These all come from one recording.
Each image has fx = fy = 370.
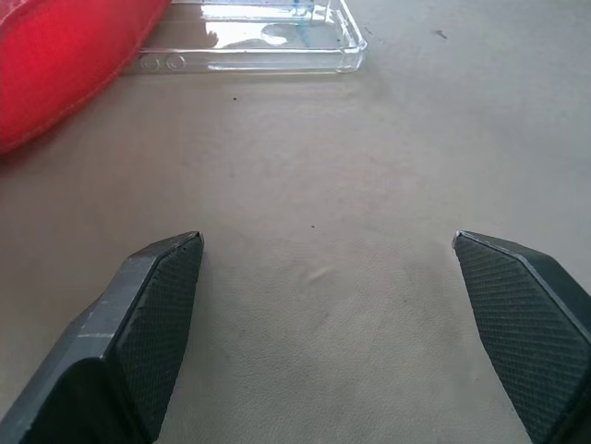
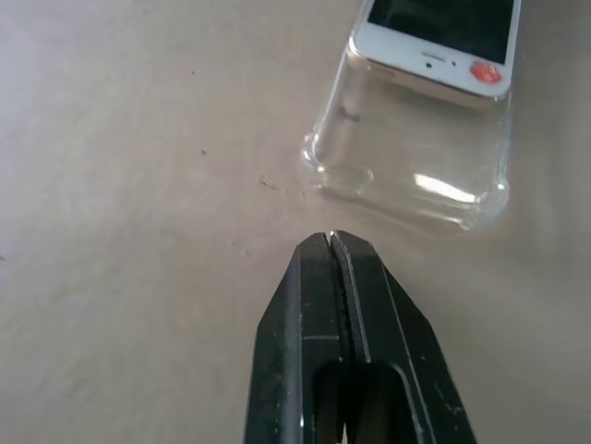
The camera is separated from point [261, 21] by 14.1 cm.
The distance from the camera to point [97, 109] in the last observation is 11.4 cm.
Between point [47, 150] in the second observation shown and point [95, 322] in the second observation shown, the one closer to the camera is point [95, 322] in the second observation shown.
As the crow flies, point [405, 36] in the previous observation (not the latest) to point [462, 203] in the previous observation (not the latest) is 10.8 cm.
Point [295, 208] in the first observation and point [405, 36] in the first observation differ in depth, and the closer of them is point [295, 208] in the first observation.
